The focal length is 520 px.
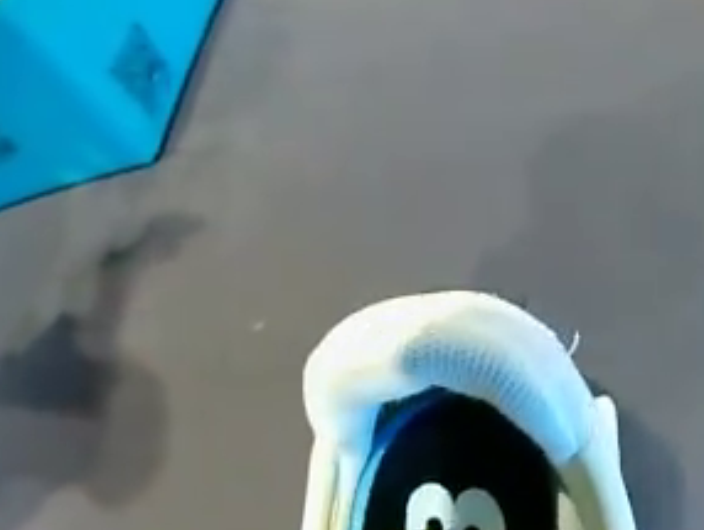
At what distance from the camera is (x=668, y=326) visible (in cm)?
17.0

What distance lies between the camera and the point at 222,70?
302mm

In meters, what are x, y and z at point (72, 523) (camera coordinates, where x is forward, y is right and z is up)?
(0.214, -0.149, -0.123)

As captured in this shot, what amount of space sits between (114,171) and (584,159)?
0.260m

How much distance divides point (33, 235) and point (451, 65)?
28.1cm

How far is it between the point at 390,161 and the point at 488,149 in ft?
0.147

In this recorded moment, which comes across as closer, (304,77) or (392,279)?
(392,279)

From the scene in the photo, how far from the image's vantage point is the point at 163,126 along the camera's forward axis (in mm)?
288

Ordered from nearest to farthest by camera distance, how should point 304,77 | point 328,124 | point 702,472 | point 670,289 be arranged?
1. point 702,472
2. point 670,289
3. point 328,124
4. point 304,77

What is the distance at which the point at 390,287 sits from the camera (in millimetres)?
210

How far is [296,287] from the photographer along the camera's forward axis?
0.732 feet

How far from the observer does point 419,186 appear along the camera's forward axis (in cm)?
22.5

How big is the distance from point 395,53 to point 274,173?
92mm

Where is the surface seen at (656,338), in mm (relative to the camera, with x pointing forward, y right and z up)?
(169, 114, -25)

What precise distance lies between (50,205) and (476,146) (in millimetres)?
273

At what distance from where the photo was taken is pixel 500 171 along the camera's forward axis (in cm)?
21.7

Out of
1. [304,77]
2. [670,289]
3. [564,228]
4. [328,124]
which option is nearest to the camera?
[670,289]

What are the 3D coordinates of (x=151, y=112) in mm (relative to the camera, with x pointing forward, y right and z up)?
(276, -116, 90)

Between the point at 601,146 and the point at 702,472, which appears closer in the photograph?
the point at 702,472

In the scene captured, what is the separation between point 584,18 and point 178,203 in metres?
0.239

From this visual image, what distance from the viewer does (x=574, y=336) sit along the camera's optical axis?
0.180m

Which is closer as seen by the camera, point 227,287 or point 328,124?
point 227,287

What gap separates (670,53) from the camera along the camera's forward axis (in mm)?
219
